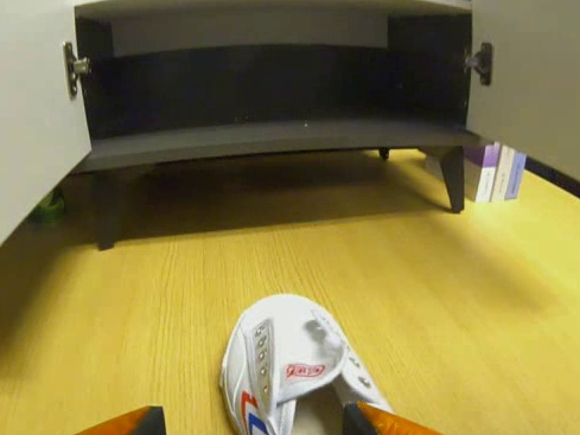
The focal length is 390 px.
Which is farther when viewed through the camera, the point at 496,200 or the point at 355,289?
the point at 496,200

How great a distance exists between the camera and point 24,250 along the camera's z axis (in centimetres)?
39.1

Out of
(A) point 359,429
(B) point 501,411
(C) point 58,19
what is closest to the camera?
(A) point 359,429

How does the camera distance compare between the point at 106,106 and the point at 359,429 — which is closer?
the point at 359,429

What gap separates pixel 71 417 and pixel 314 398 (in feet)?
0.569

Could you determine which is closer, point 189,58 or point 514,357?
point 514,357

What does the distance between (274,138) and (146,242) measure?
202mm

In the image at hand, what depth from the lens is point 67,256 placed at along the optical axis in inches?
15.15

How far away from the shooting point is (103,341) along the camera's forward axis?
273 mm

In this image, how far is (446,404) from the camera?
0.736ft

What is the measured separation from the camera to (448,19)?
41.4 cm

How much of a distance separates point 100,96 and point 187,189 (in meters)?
0.205

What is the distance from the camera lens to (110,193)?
0.390 meters

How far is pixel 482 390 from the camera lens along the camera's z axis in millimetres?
233

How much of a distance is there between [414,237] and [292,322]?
23.8 cm

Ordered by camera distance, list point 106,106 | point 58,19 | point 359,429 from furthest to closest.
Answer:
point 106,106
point 58,19
point 359,429

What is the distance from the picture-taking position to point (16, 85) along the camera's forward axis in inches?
7.94

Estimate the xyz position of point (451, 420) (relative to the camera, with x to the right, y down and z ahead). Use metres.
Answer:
(0.117, 0.157, 0.212)

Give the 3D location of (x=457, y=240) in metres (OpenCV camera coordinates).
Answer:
(0.205, 0.029, 0.430)

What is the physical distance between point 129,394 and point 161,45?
0.554 m

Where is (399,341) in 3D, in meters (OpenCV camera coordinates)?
(0.090, 0.112, 0.282)

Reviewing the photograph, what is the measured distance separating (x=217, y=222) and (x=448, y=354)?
31.6 centimetres

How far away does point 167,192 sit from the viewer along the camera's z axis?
0.546 metres
